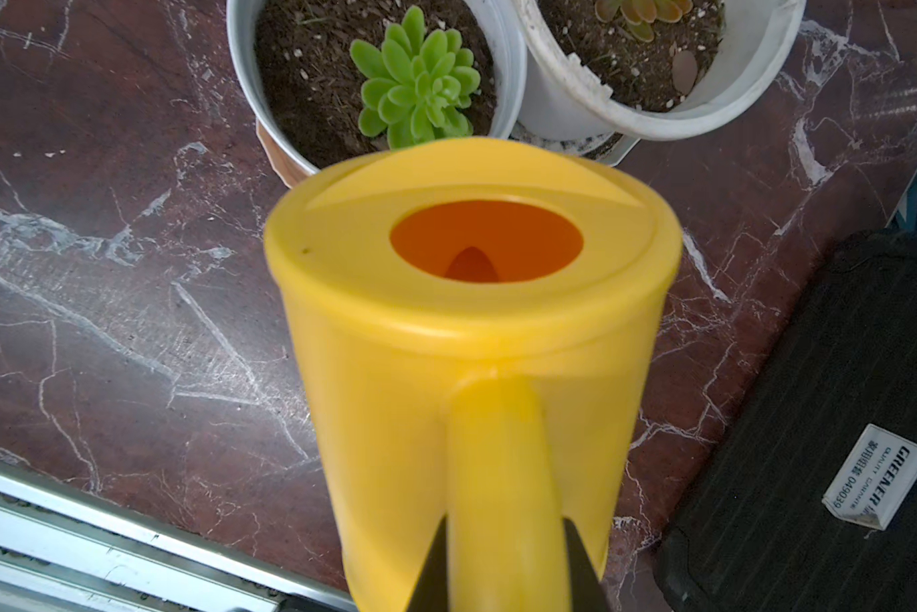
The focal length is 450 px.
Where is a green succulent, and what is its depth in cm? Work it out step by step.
Pixel: (423, 81)
Opposite edges: (362, 85), (472, 65)
Apparent size = √((472 - 362)² + (85 - 65)²) = 112 px
Actual size ≈ 5.2 cm
Distance from the camera = focal length · actual size / apparent size = 450 · 5.2 / 112 = 20.9 cm
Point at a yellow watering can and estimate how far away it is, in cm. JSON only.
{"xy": [396, 260], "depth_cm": 8.6}
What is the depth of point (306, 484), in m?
0.334
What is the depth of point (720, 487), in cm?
40.1
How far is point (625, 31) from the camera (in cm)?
25.2
